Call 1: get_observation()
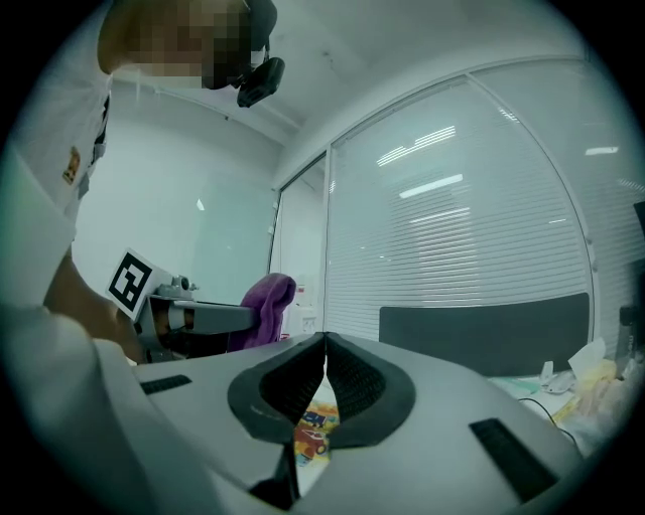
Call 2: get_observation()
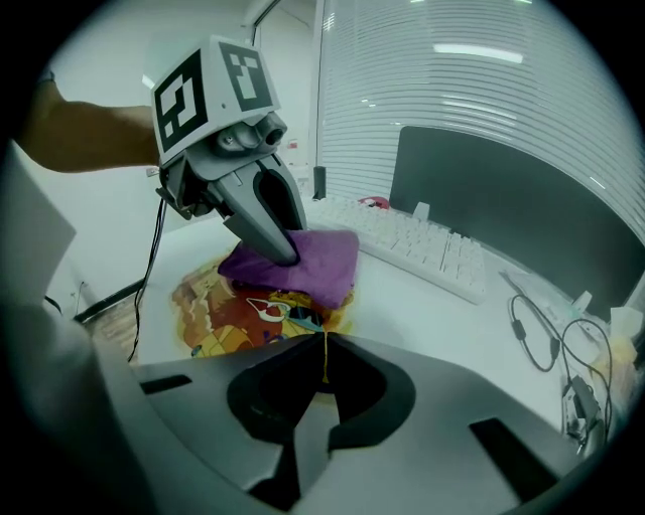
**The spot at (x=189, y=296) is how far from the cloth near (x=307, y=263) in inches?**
5.8 inches

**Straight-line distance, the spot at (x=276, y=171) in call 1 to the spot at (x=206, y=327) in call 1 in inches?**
89.3 inches

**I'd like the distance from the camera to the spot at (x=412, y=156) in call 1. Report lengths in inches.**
26.7 inches

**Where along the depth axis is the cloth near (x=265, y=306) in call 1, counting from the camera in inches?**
6.4 inches

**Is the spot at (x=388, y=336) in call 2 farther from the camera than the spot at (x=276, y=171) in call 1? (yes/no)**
no

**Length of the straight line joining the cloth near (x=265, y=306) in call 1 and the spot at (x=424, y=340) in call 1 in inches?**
22.5 inches

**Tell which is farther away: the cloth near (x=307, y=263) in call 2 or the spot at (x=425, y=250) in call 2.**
the spot at (x=425, y=250) in call 2

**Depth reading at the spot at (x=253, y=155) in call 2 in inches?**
4.3 inches

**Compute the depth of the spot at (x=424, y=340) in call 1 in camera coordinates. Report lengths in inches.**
17.7 inches

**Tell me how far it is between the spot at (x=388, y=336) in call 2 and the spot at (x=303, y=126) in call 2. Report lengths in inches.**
74.9 inches

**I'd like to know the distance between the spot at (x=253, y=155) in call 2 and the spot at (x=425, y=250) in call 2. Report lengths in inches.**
9.4 inches

